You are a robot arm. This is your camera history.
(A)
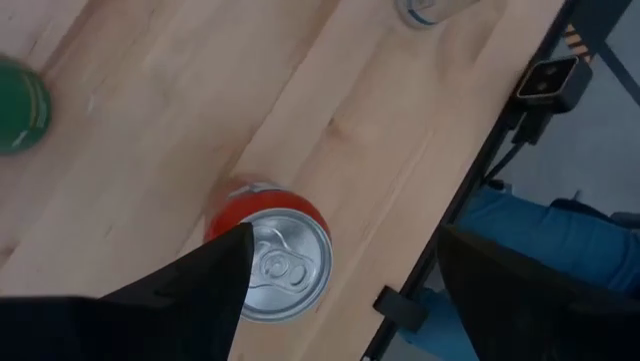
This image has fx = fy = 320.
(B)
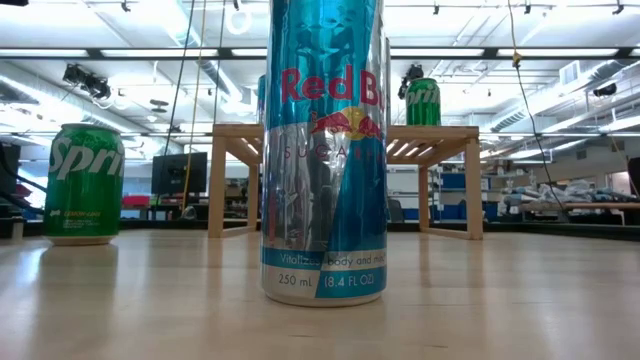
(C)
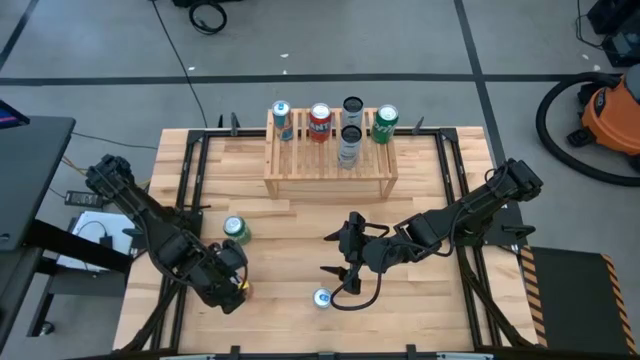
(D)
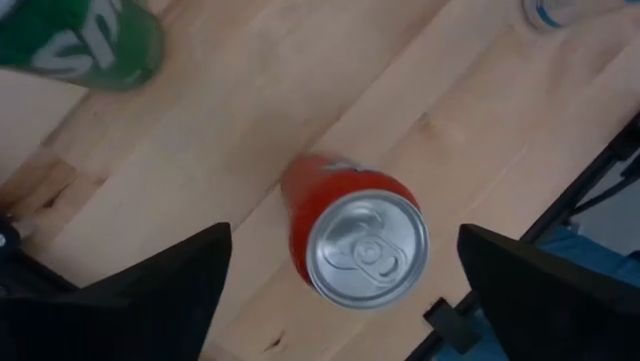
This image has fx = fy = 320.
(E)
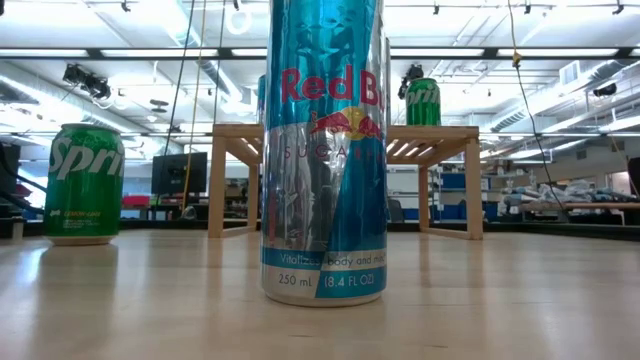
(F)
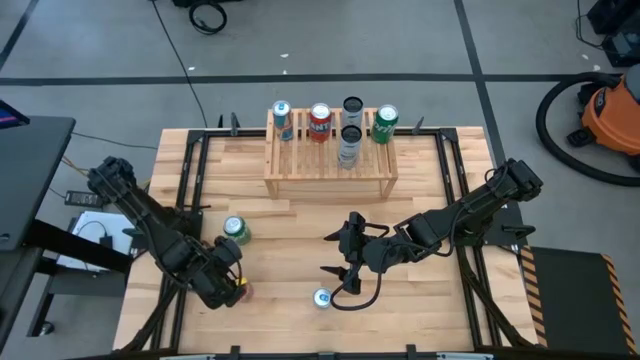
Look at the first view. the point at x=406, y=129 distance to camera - 11.9 inches.
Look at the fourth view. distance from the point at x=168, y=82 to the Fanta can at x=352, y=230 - 6.8 inches.
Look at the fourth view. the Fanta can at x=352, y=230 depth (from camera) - 5.3 inches.
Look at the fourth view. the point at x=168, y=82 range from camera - 8.8 inches.
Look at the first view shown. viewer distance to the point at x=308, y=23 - 10.3 inches.
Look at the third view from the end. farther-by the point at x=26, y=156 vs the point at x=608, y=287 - 5.9 inches.
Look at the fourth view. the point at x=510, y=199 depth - 11.4 inches.
